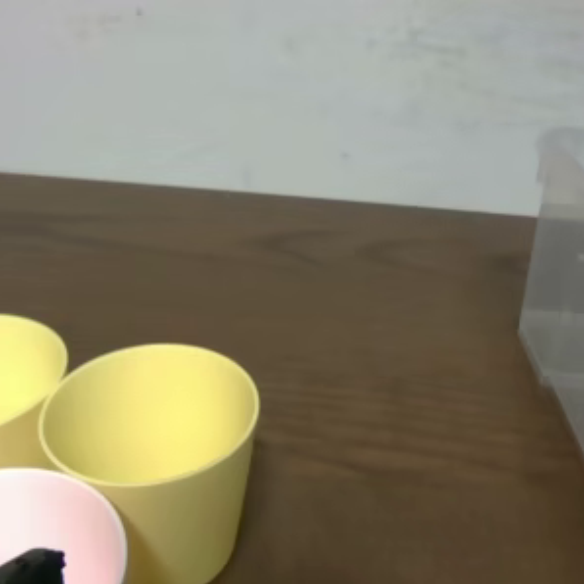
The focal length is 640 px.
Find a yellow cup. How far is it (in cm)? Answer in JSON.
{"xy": [151, 412], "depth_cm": 27.4}
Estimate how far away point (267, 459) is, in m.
0.33
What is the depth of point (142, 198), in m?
0.56
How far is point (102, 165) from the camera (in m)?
0.58
